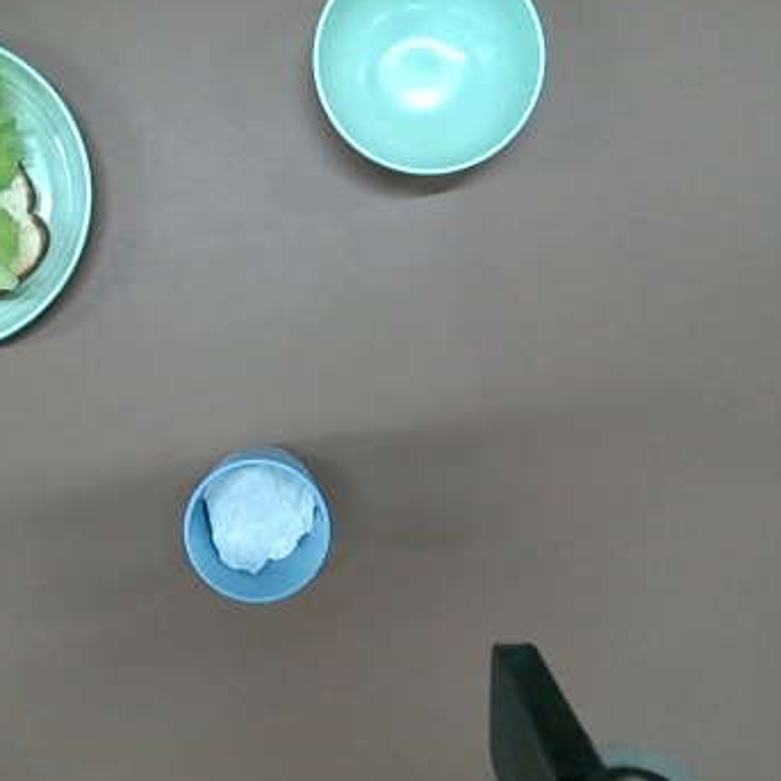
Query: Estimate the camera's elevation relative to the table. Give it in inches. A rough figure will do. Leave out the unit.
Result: 23
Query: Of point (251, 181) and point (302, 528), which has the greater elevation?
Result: point (302, 528)
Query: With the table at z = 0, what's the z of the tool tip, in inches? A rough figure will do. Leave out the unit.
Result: 16
